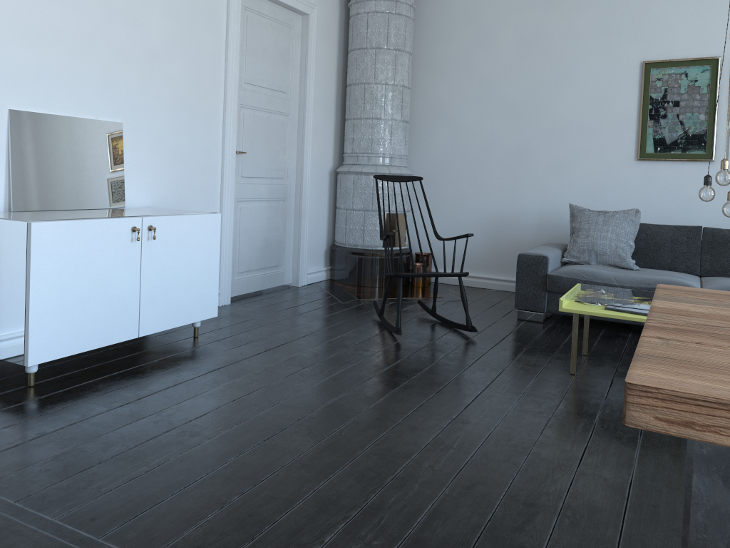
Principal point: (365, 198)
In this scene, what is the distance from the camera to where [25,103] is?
3168 millimetres

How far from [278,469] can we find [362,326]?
2063mm

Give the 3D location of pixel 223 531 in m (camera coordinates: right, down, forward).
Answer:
(-0.39, 0.91, 1.71)

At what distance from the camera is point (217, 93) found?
444 cm

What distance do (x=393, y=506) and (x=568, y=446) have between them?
0.83 meters

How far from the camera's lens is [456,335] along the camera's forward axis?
3.98 m

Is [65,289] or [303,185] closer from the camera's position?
[65,289]

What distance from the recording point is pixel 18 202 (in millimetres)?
3117

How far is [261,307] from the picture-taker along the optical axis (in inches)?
180

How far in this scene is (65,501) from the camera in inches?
72.1

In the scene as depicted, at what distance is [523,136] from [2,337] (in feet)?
14.2

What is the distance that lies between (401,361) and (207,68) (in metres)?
2.39

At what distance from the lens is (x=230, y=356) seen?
3.33 meters

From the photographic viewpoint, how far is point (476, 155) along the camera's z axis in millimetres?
5836

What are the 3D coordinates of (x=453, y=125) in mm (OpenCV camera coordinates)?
(839, -691, 5932)

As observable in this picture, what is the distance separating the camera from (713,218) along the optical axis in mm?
4958

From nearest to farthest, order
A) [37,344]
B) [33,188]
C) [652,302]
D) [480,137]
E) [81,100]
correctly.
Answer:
[652,302] < [37,344] < [33,188] < [81,100] < [480,137]

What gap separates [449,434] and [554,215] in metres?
3.45

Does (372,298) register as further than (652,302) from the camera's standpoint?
Yes

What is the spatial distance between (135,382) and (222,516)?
4.11 feet

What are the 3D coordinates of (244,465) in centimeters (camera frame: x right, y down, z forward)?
(-40, 89, 210)

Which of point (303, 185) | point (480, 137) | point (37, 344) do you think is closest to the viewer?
point (37, 344)

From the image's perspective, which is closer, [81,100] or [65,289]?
[65,289]
